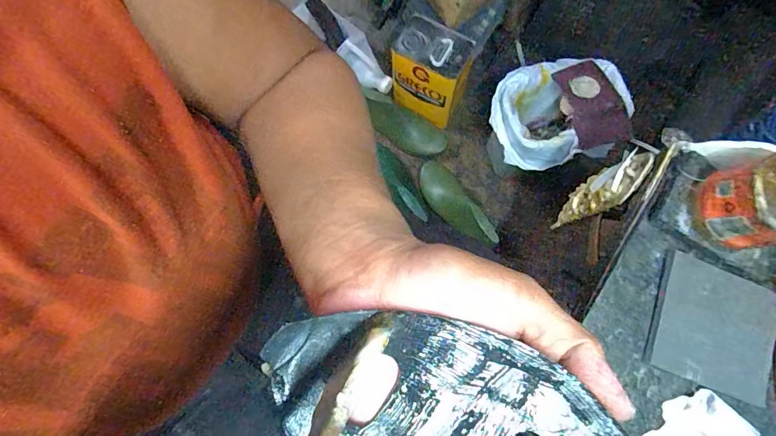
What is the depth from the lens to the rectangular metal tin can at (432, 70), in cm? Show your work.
Opposite edges: (446, 26), (407, 108)
Real size parallel to the image plane ~ 21.4 cm
Size in the image = sqrt((446 - 407)**2 + (108 - 26)**2) = 91 px
Focal length ~ 430 px
Depth = focal length * real size / size in the image = 430 * 21.4 / 91 = 101.1 cm
